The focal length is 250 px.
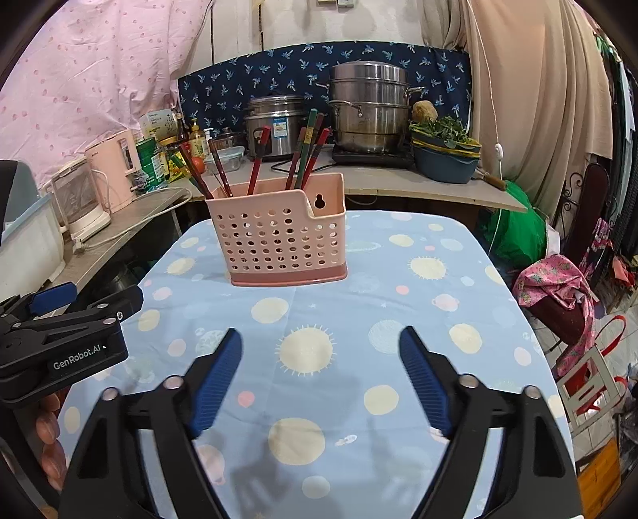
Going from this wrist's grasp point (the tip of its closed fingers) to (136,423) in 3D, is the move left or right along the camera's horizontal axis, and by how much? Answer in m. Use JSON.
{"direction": "left", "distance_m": 0.064}

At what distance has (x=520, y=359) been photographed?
0.220 m

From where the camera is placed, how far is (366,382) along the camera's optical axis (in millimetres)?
234

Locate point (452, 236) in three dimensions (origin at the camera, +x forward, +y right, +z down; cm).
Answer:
(45.7, 27.2, -6.6)

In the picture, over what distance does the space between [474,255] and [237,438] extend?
46.9 centimetres

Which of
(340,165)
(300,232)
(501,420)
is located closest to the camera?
(501,420)

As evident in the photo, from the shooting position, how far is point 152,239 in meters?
0.674

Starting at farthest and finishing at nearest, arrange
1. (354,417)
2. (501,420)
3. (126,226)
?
1. (126,226)
2. (354,417)
3. (501,420)

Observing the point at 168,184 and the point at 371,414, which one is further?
the point at 168,184

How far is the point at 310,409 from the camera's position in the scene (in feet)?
0.704

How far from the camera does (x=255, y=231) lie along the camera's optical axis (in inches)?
12.40

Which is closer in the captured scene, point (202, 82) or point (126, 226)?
point (126, 226)

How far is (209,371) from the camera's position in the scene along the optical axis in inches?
2.97

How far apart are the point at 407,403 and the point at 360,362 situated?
70 millimetres

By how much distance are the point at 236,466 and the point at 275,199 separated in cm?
29.3

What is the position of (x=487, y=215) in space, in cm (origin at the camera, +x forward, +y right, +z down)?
(73.2, 60.2, -19.0)

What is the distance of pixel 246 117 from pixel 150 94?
56.3 cm

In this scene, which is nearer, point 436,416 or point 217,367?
point 436,416

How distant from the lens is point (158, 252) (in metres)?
0.727

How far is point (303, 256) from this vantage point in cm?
34.1

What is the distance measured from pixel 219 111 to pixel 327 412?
4.341ft

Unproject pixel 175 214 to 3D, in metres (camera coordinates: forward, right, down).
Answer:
(0.675, -0.462, -0.172)

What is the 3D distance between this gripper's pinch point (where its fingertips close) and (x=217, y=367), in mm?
62

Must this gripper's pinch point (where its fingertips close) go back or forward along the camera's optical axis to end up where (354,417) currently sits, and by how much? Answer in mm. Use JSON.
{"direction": "forward", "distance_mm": 75}

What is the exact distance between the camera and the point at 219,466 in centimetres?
16.2

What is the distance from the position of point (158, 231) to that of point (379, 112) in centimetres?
79.2

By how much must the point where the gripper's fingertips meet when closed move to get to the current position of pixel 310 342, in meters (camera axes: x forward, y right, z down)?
(0.151, -0.013, 0.050)
